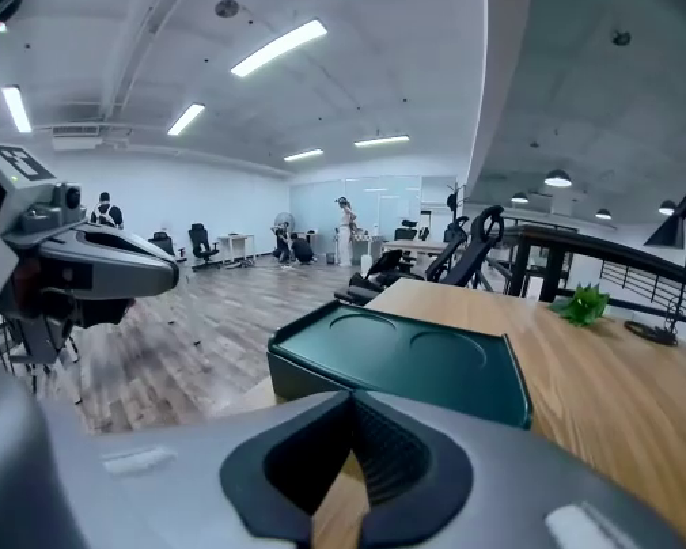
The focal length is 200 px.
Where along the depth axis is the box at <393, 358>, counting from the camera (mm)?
192 millimetres
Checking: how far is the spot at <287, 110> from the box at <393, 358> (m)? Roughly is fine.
5.33 metres
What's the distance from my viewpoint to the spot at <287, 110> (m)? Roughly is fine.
3.83 metres
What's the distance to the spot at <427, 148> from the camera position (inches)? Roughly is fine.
173 inches
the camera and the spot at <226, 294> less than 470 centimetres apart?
yes
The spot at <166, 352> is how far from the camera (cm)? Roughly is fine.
140 centimetres
